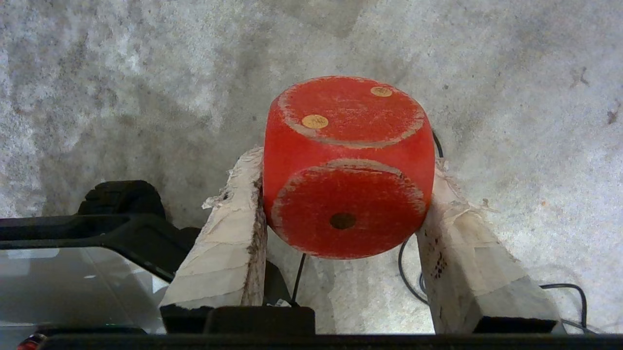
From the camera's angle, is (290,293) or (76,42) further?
(290,293)

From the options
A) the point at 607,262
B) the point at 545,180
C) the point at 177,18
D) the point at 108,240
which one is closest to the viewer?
the point at 108,240

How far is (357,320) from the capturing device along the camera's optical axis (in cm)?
62.7

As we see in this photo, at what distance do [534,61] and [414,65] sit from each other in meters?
0.179

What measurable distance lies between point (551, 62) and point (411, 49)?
21.2 cm

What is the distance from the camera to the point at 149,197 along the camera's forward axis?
0.516m

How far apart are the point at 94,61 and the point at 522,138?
2.285 feet

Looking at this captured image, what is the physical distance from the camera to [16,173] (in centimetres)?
55.8

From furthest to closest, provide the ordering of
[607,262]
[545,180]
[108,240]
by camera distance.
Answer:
[607,262], [545,180], [108,240]

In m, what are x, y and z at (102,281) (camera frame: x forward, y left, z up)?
(0.307, 0.207, -0.105)

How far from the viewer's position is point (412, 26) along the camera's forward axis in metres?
0.458

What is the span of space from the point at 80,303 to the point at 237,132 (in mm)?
306

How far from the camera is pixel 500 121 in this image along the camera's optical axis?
1.604 ft

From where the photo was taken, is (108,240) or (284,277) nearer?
(108,240)

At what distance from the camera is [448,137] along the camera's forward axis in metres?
0.499

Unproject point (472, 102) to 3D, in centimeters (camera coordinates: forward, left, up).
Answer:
(48.3, -25.0, 11.5)

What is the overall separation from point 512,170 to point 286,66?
15.95 inches

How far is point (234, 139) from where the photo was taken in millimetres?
519

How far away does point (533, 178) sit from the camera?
51.5 centimetres

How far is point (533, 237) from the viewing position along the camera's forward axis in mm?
549

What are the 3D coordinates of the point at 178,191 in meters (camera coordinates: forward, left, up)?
(0.552, 0.236, -0.027)

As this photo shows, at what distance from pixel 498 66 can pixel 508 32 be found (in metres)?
0.049
